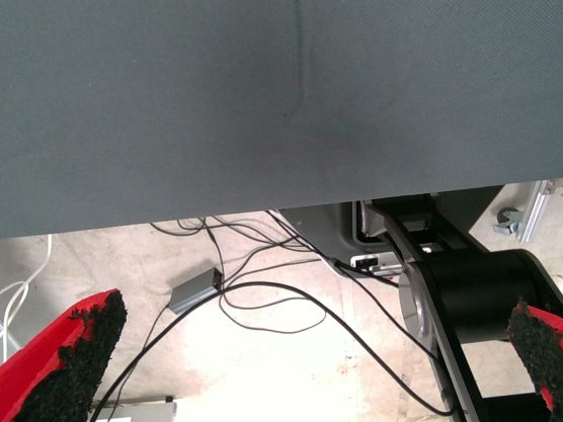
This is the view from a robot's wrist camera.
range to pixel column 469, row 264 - 526 millimeters
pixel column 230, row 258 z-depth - 1283 millimeters
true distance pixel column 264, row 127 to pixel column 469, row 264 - 414 millimeters
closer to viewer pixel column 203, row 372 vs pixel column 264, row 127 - Pixel column 264, row 127
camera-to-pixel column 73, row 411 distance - 73 millimeters
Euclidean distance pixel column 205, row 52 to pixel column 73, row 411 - 178 millimeters
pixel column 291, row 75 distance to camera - 213 millimeters
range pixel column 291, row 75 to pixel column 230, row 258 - 1107 millimeters
